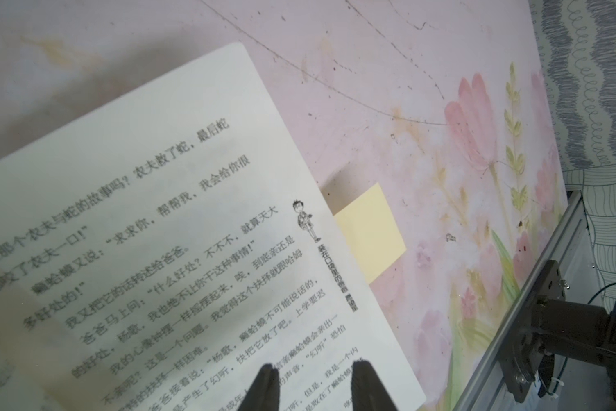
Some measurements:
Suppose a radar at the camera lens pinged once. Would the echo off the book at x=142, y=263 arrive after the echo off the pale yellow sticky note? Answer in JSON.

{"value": "no"}

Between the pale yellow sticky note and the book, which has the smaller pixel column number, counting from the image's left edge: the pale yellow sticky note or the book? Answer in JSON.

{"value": "the book"}

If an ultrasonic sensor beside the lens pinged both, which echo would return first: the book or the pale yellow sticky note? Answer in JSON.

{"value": "the book"}

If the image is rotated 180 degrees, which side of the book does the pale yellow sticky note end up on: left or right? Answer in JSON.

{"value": "left"}

